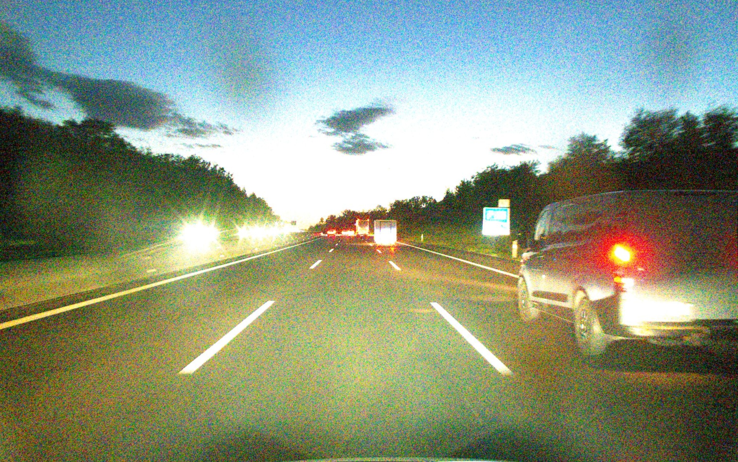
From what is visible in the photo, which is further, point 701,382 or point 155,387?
point 701,382

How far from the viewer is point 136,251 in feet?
62.6

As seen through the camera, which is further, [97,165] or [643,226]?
[97,165]

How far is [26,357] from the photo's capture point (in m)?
7.25

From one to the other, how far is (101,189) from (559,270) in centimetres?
7193

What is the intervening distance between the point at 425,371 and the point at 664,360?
2.42 meters

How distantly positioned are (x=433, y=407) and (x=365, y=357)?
2.06 meters

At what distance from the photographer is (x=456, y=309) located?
12253 mm

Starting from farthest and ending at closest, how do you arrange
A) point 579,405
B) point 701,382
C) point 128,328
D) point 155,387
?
point 128,328
point 701,382
point 155,387
point 579,405

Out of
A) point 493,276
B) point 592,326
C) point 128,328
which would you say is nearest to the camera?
point 592,326

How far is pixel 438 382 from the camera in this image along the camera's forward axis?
6330 mm

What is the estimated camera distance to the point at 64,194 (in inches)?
2406

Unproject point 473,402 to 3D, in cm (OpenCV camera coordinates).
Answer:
(87, 147, 547)

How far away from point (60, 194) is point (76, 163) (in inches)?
305

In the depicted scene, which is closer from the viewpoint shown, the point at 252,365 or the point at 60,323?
the point at 252,365

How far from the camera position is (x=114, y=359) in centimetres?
728

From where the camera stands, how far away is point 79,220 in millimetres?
65211

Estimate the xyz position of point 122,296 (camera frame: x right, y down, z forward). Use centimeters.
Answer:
(-564, 147, 1388)

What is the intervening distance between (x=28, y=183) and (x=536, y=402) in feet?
199

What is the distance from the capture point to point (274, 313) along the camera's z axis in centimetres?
1115

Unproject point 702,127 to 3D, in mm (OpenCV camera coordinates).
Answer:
(20215, -5885, 38337)

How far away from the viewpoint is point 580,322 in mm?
8400

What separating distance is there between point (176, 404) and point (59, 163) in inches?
2305
